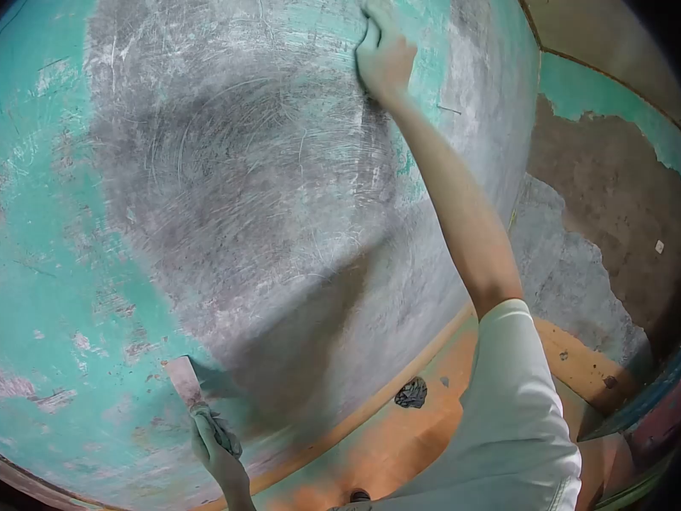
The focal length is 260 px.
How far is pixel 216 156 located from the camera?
0.770ft

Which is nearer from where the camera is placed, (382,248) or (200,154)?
(200,154)

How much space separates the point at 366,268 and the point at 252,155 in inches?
13.47

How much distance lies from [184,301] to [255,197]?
0.517ft

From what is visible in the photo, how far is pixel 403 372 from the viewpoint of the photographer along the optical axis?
4.440 ft

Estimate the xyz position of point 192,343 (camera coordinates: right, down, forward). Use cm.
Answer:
(-21.0, 12.5, 31.7)

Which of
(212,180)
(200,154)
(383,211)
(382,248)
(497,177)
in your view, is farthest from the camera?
(497,177)

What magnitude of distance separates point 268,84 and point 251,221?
0.539 ft

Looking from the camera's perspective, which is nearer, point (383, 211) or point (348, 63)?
point (348, 63)

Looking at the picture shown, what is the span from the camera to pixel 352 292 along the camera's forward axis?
0.542 meters

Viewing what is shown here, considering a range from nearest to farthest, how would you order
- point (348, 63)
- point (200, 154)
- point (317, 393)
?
point (200, 154)
point (348, 63)
point (317, 393)

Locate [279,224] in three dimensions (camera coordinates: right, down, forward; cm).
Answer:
(-7.9, -4.1, 33.6)

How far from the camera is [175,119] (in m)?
0.186

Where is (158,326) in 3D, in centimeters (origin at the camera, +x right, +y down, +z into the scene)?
(-23.1, 9.0, 26.6)

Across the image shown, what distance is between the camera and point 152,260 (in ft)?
0.756

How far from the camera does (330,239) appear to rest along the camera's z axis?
0.423m

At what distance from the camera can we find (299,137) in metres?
0.293

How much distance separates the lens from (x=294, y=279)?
409mm

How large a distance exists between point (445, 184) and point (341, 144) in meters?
0.156

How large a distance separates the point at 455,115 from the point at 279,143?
1.579 ft

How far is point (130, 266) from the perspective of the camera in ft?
0.698

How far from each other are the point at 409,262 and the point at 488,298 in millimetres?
437

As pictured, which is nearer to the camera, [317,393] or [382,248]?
[382,248]
